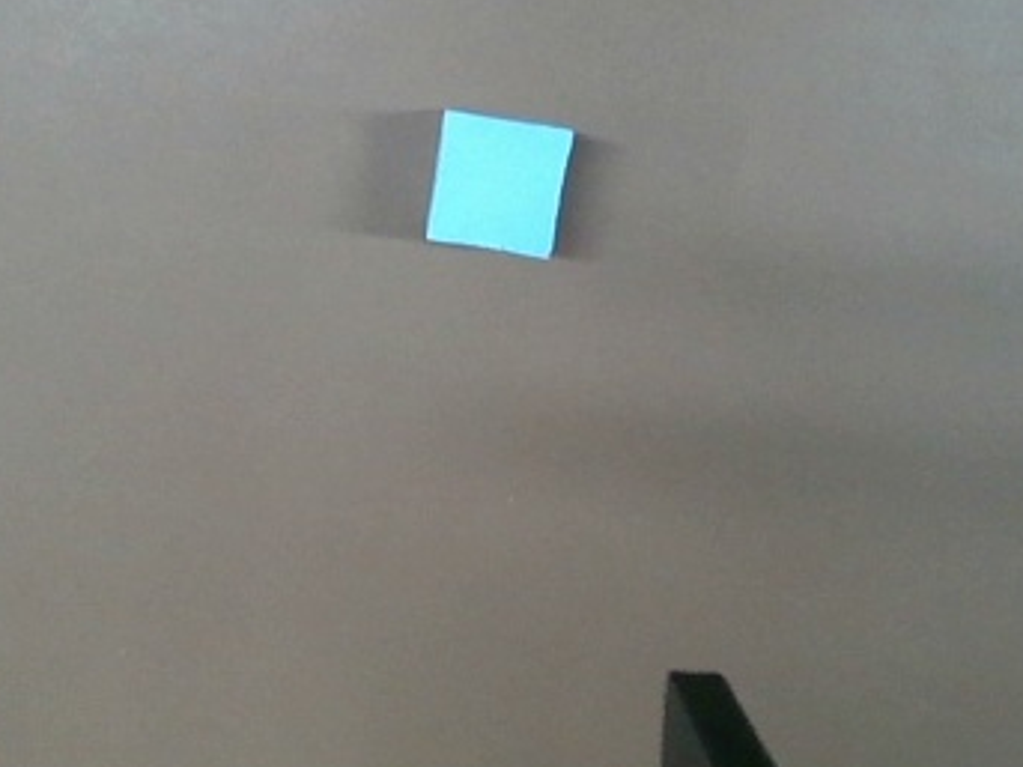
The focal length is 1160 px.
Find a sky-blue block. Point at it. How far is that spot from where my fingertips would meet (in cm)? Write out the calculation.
Where the fingertips would meet: at (324, 736), depth ≈ 16.4 cm
Sky-blue block: at (496, 168), depth ≈ 53.2 cm
Forward = object depth - fingertip depth = 53.2 - 16.4 = 36.8 cm
Right of the fingertips ≈ 5.6 cm
Down from the fingertips ≈ -12.2 cm
Distance = √(forward² + right² + down²) = √(36.8² + 5.6² + (-12.2)²) = 39.2 cm
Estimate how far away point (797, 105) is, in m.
0.58
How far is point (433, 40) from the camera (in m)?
0.58
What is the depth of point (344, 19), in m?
0.58
